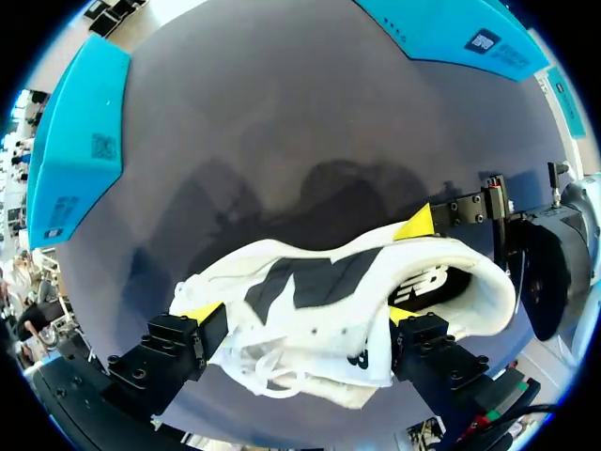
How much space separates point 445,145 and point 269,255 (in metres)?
0.21

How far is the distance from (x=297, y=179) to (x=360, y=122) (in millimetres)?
84

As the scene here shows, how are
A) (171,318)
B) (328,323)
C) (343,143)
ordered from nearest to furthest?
(171,318) → (328,323) → (343,143)

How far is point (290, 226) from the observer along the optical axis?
0.594 feet

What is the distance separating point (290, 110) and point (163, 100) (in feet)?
0.58

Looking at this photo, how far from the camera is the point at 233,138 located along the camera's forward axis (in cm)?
17.4

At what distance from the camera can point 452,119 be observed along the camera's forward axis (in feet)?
0.49

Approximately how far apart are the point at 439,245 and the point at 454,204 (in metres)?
0.03

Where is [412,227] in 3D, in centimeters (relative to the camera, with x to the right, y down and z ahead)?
(8.6, -0.2, 13.2)

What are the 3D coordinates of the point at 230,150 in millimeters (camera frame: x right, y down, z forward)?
(-67, -78, 176)

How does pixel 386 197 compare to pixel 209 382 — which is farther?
pixel 209 382

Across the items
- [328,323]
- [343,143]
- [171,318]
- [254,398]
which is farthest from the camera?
[254,398]

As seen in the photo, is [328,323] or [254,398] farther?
[254,398]

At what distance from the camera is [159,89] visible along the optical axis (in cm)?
17.1

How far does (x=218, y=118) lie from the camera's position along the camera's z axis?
0.566 ft

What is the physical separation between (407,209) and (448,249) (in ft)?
0.25

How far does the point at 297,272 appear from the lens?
130mm

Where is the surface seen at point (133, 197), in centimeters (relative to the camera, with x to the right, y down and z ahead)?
(-21.7, -4.2, 19.2)

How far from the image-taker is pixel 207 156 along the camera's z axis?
0.18m

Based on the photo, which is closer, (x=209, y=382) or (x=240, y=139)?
(x=240, y=139)

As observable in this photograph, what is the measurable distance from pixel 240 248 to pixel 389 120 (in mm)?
192

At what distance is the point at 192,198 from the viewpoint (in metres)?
0.18

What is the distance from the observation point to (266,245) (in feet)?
0.58
